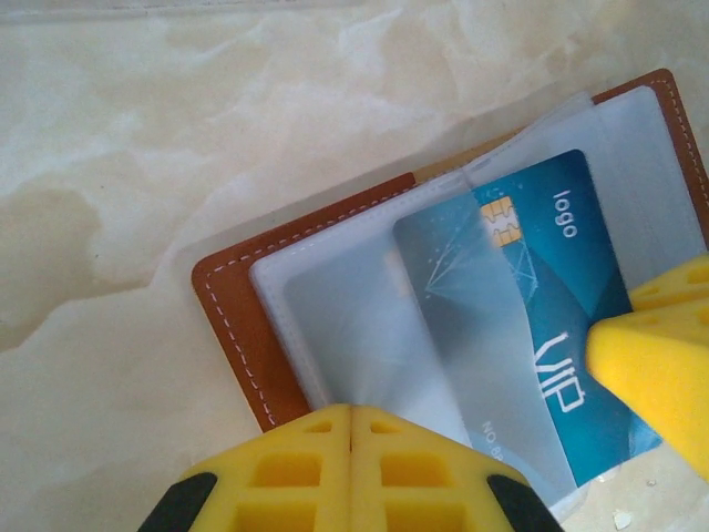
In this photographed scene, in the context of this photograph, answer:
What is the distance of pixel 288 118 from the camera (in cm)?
10.5

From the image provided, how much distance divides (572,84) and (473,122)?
1.58 inches

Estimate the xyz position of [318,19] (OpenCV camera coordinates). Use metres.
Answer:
(-0.007, -0.063, 0.108)

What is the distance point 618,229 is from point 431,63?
2.95 inches

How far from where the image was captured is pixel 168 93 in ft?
0.316

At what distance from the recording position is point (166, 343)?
0.310ft

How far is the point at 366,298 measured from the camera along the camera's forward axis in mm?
99

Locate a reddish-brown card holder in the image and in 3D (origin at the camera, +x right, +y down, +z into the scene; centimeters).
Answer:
(229, 324), at (-2.6, 1.2, 9.8)

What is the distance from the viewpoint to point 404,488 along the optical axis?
0.060 m

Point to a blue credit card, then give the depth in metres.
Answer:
(554, 321), 0.110 metres

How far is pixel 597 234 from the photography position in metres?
0.110

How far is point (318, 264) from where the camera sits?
0.097m

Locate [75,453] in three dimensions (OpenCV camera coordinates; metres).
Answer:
(-0.055, 0.038, 0.088)

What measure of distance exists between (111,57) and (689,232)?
0.582 ft

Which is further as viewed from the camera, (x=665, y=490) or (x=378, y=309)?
(x=665, y=490)

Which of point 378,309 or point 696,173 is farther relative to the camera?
point 696,173

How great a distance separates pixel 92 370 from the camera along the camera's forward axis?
0.294ft

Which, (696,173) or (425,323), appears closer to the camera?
(425,323)

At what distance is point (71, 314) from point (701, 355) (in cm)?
12.5
